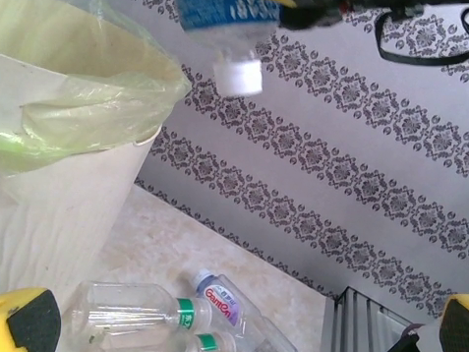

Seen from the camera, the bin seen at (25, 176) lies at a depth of 29.6 cm.
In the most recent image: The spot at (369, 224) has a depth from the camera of 73.0 cm.
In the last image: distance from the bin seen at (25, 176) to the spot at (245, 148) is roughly 50.3 cm
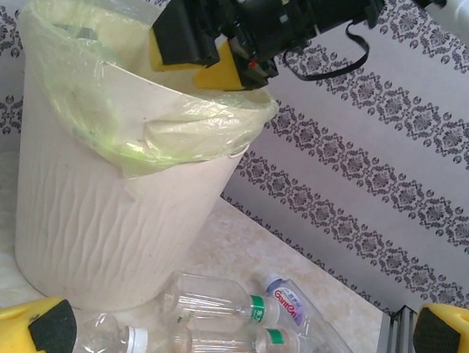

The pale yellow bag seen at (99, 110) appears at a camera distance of 27.5 cm.
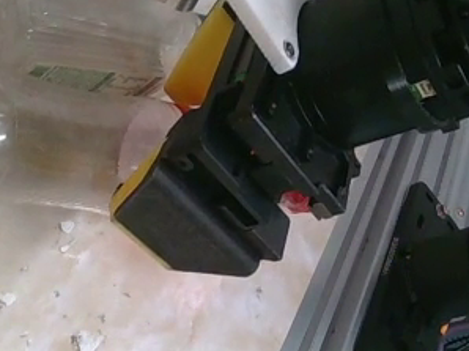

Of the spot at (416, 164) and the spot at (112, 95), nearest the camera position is the spot at (112, 95).
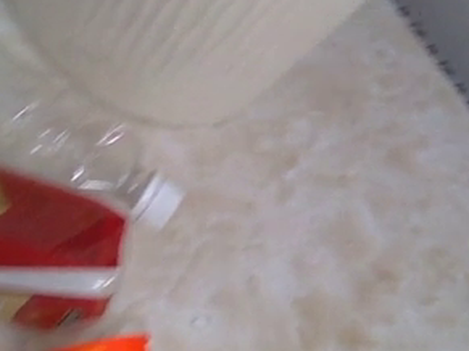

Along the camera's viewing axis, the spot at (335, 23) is 40.3 cm out.
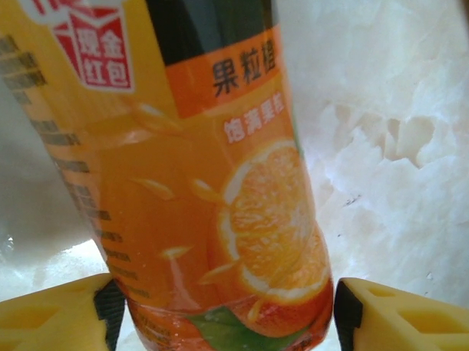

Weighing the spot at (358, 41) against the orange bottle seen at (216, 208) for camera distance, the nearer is the orange bottle seen at (216, 208).
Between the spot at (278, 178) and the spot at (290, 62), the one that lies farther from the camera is the spot at (290, 62).
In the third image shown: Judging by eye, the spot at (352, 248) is 45.3 cm from the camera.
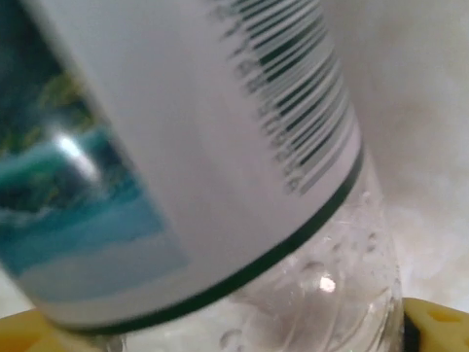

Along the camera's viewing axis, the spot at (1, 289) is 11.2 cm out.
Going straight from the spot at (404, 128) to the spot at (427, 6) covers 3.3 cm.
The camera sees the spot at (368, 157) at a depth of 10.6 cm.
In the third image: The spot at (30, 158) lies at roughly 27.8 cm from the camera.
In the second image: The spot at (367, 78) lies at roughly 66.4 cm from the camera.
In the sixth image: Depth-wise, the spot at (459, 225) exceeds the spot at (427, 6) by 2.8 cm.
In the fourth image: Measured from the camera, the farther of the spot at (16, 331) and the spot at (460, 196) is the spot at (460, 196).
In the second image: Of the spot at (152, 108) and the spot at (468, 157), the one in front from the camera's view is the spot at (152, 108).
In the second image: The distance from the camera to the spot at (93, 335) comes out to 33.5 cm.
